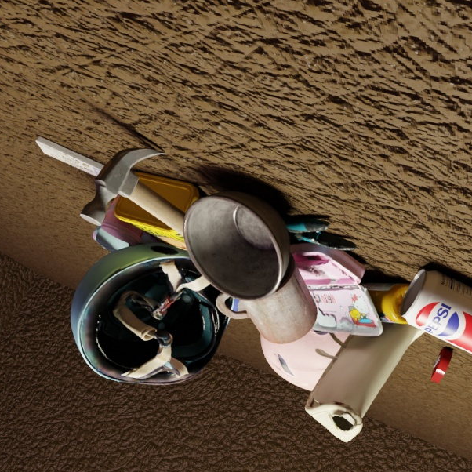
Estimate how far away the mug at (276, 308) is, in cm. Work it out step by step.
Edges: (220, 310), (300, 275)
Real size ≈ 11.8 cm
Size in pixels = √((300 − 220)² + (310 − 275)²) = 87 px
Focal length ≈ 720 px
Distance = focal length × real size ÷ size in pixels = 720 × 11.8 ÷ 87 = 97.7 cm
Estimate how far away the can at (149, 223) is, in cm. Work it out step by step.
Edges: (117, 218), (182, 237)
Real size ≈ 9.6 cm
Size in pixels = √((182 − 117)² + (237 − 218)²) = 68 px
Distance = focal length × real size ÷ size in pixels = 720 × 9.6 ÷ 68 = 101.6 cm
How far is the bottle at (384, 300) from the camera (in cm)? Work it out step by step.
Edges: (365, 286), (409, 285)
Real size ≈ 6.2 cm
Size in pixels = √((409 − 365)² + (286 − 285)²) = 44 px
Distance = focal length × real size ÷ size in pixels = 720 × 6.2 ÷ 44 = 101.5 cm
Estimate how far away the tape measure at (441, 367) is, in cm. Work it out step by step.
Edges: (449, 346), (434, 383)
Real size ≈ 6.4 cm
Size in pixels = √((449 − 434)² + (383 − 346)²) = 40 px
Distance = focal length × real size ÷ size in pixels = 720 × 6.4 ÷ 40 = 115.2 cm
